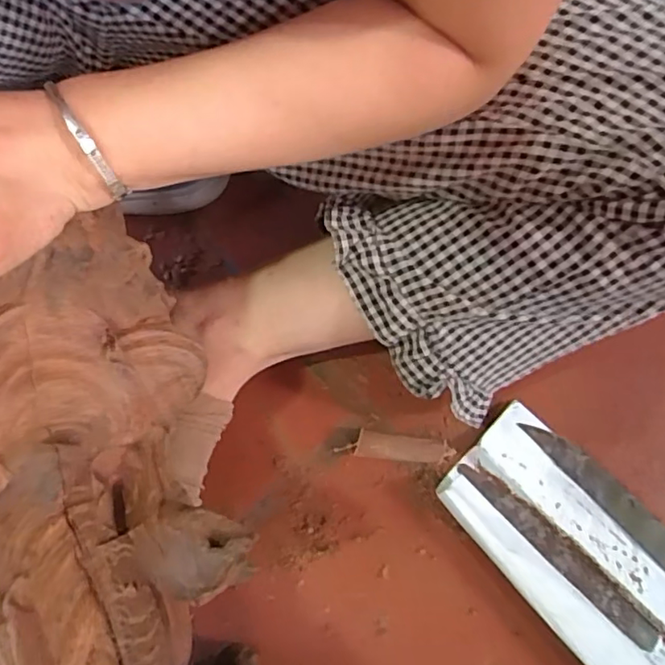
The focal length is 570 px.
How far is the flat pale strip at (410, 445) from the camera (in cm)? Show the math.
Opposite edges: (356, 441), (454, 455)
True span ≈ 7.5 cm
Apparent span = √((454 - 356)² + (455 - 441)²) = 99 px
Depth = focal length × true span / apparent span = 570 × 7.5 / 99 = 43.2 cm
